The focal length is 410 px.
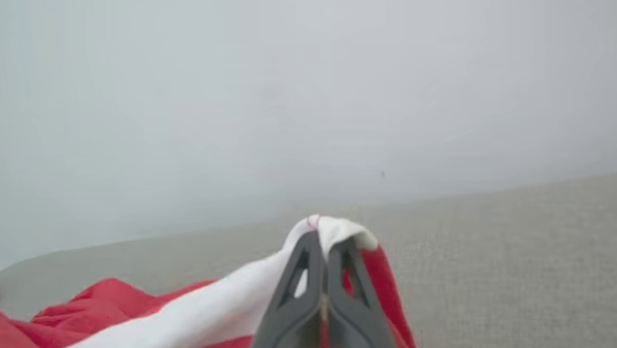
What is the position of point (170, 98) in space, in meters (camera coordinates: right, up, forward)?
(-0.225, 0.122, 0.682)

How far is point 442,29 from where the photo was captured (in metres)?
0.515

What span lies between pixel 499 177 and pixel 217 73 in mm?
454

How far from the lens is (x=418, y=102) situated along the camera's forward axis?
0.574 metres

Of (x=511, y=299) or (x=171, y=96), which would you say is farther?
(x=171, y=96)

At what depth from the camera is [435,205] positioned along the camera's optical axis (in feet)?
1.230

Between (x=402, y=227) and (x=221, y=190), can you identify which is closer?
(x=402, y=227)

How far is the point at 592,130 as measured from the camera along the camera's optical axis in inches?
20.83

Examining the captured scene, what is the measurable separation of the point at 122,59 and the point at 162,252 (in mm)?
360

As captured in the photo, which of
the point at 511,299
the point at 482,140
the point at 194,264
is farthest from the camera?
the point at 482,140

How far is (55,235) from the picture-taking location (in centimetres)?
98.0

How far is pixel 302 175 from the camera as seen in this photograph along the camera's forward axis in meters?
0.697

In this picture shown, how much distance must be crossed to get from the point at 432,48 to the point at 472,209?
264 mm

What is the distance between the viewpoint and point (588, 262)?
0.260 metres

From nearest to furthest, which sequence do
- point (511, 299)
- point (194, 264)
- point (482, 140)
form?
point (511, 299), point (194, 264), point (482, 140)

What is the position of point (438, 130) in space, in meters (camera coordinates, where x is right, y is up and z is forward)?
(0.188, 0.063, 0.589)

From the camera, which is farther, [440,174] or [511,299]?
[440,174]

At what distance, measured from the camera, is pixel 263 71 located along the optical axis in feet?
2.006

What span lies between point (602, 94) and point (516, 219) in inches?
12.11

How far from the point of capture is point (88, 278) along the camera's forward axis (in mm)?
467

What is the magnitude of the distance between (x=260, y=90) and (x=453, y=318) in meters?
0.464

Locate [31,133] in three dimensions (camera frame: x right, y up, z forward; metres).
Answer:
(-0.537, 0.078, 0.811)

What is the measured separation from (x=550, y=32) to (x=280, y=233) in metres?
0.401
